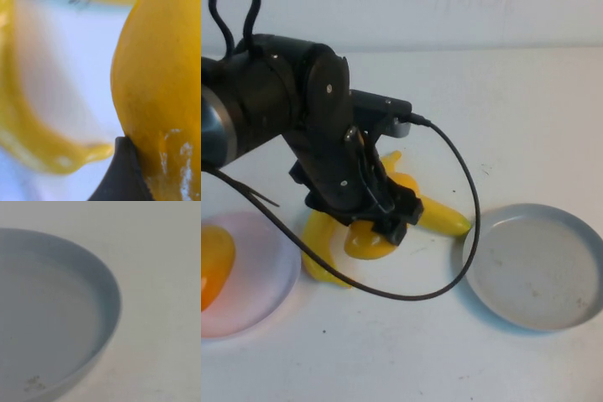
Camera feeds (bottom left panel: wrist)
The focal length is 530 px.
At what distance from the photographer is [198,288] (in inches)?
15.81

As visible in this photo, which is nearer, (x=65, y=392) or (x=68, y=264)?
(x=65, y=392)

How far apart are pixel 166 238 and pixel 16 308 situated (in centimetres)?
15.8

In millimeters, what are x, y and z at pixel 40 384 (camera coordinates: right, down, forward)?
(-36, 49, 314)

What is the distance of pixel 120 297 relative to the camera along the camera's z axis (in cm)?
35.8

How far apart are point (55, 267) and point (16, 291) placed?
3.9cm

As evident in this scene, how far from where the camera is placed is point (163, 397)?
1.032ft

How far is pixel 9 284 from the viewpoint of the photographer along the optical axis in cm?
38.6

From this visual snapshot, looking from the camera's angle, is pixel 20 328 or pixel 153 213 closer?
pixel 20 328

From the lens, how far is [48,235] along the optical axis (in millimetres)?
402

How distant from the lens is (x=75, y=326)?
0.353 meters

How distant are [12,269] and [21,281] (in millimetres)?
16

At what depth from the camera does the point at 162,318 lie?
372mm

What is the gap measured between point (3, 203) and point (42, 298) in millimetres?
152

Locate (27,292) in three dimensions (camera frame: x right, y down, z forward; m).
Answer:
(-0.052, -0.006, 0.380)

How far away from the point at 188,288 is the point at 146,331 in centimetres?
6.2

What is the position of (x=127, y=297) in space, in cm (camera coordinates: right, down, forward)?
(2.0, -0.3, 38.8)

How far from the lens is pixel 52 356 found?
0.331 metres

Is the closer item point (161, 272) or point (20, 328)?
point (20, 328)

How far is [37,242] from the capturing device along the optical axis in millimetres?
410

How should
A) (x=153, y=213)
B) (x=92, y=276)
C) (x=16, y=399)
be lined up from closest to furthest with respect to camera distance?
(x=16, y=399)
(x=92, y=276)
(x=153, y=213)

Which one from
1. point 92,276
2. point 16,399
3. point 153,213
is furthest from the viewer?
point 153,213

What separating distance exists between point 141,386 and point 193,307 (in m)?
0.089
